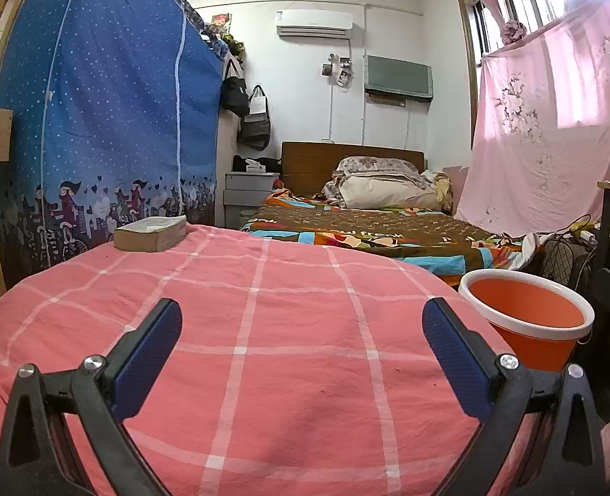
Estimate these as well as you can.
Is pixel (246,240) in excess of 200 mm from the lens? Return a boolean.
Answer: true
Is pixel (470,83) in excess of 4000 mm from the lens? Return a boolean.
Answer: false
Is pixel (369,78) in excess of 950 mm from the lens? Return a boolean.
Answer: true
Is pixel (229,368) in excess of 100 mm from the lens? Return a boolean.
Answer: true
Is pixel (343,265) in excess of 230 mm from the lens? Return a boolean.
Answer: true
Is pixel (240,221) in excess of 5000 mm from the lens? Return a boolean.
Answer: false
